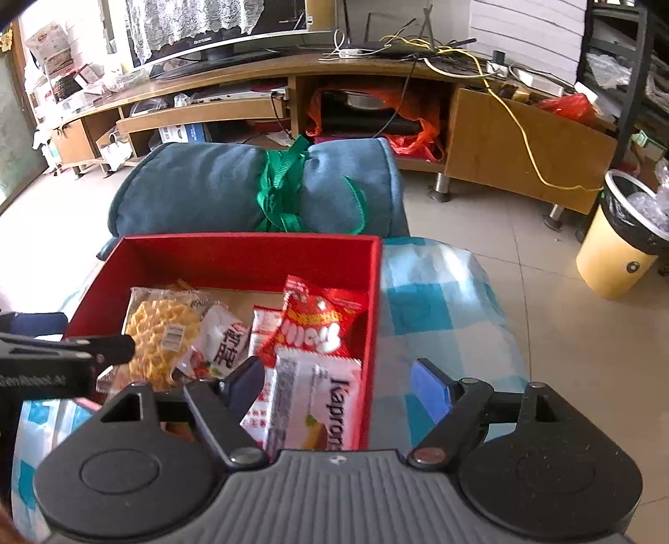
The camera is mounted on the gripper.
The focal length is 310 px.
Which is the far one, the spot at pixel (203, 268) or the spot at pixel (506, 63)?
spot at pixel (506, 63)
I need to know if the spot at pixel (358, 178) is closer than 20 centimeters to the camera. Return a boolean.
false
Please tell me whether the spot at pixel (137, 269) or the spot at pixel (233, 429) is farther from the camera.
spot at pixel (137, 269)
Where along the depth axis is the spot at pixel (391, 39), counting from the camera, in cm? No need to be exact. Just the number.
66
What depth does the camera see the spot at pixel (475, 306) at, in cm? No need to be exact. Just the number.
28
